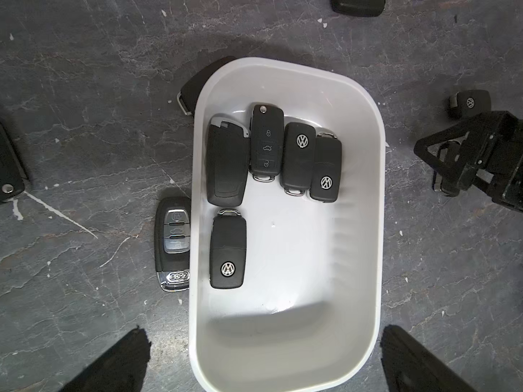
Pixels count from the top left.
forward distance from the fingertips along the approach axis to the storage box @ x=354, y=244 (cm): 14.0
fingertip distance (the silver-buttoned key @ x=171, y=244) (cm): 14.5
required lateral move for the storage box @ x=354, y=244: right
